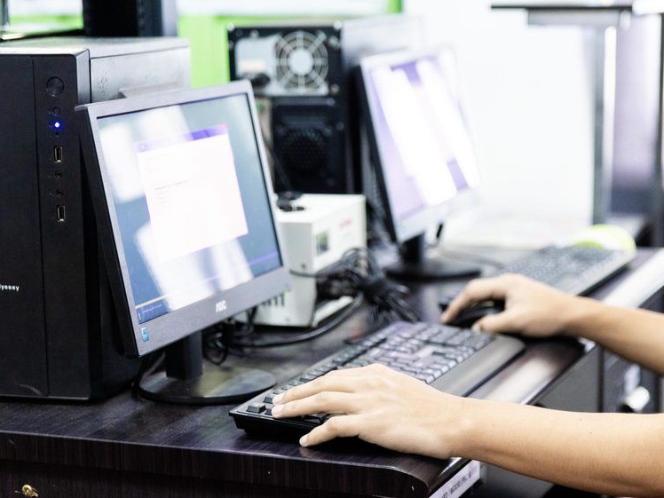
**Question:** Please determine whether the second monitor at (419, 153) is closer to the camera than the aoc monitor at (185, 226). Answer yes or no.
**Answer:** no

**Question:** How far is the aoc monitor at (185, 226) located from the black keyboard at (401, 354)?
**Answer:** It comes to 31.9cm.

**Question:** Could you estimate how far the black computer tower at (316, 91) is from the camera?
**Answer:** Depth: 268.8cm.

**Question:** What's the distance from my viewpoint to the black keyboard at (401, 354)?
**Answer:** It's about 214.1cm away.

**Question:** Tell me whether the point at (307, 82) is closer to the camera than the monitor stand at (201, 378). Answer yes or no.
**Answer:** no

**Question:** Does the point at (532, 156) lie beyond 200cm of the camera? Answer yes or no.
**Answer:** yes

